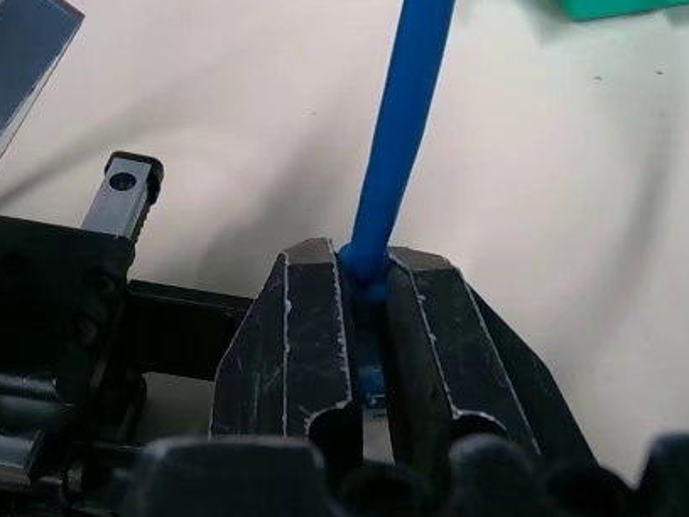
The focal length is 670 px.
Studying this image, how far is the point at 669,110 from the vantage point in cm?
20.7

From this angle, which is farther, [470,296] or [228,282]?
[228,282]

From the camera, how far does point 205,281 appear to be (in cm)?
18.2

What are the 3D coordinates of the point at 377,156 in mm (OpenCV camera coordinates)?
(4, -13, 88)

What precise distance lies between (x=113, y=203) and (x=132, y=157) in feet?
0.052

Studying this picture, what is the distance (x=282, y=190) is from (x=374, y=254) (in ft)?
0.353

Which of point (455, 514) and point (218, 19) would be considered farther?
point (218, 19)

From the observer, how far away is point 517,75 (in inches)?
8.67

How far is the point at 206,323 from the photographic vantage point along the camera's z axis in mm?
138

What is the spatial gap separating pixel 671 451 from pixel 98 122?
0.203 metres

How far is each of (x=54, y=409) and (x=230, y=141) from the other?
126 millimetres

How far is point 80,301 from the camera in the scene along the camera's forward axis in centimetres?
11.3

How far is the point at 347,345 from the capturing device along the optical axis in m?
0.073

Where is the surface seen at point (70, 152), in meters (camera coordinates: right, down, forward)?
(-0.089, -0.034, 0.212)

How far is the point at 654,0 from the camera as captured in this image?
0.752 feet

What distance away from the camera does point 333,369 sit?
6.9 centimetres

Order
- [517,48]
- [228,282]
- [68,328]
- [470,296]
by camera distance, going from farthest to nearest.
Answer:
[517,48] > [228,282] > [68,328] > [470,296]

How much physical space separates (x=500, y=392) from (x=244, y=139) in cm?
16.0

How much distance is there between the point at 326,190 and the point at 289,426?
0.460ft

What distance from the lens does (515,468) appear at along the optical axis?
62 mm

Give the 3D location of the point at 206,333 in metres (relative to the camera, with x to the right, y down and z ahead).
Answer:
(-0.029, 0.016, 0.139)

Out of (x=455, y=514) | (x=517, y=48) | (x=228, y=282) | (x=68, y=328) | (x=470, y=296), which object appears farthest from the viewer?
(x=517, y=48)

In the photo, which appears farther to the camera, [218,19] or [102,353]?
[218,19]
